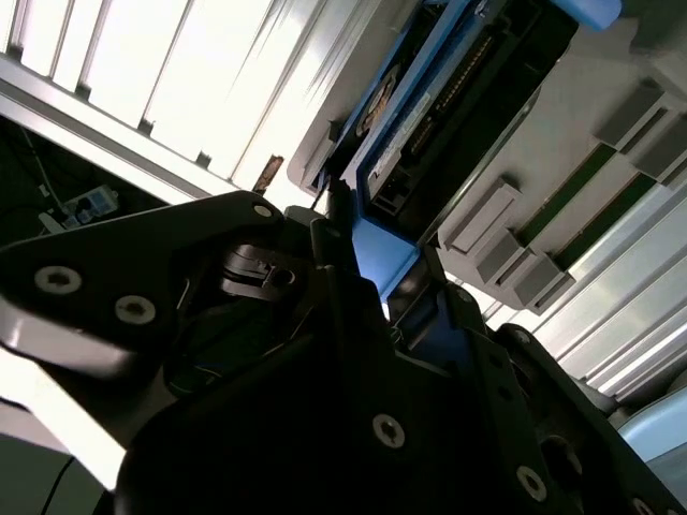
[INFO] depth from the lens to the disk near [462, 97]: 11.2cm.
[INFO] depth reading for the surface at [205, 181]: 28.2cm.
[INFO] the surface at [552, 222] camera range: 28.0cm.
